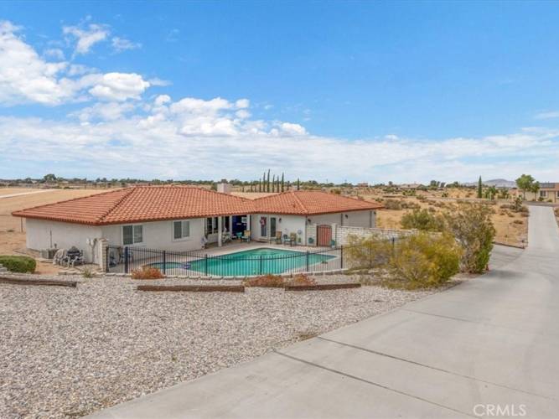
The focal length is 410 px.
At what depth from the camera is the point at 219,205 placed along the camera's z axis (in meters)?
32.0

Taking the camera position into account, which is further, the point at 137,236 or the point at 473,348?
the point at 137,236

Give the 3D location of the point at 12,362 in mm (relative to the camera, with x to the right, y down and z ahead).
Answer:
(-5528, 3170, 8713)

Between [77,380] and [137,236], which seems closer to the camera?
[77,380]

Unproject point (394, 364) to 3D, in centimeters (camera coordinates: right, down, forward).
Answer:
(245, 331, 866)

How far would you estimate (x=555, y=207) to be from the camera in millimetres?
71273

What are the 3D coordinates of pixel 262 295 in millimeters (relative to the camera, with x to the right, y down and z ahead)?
(-605, 3149, 15070)

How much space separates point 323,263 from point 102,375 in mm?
15364

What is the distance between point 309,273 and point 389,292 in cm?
459

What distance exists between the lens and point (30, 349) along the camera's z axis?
31.1 feet

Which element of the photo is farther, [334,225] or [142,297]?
[334,225]

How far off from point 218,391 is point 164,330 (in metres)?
3.94

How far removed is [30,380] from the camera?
25.7 ft

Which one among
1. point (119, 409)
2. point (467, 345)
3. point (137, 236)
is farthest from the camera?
point (137, 236)

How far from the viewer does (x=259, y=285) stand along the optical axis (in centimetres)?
1668

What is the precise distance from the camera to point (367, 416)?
6.58m

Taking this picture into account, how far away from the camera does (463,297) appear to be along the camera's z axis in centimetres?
1522

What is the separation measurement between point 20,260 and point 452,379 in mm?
19593

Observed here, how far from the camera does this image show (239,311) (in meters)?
12.9

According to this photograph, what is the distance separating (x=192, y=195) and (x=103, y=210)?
934cm

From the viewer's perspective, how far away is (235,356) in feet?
30.0

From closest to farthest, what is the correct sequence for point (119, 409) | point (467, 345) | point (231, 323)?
point (119, 409), point (467, 345), point (231, 323)

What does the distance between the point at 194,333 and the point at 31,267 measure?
13311 millimetres
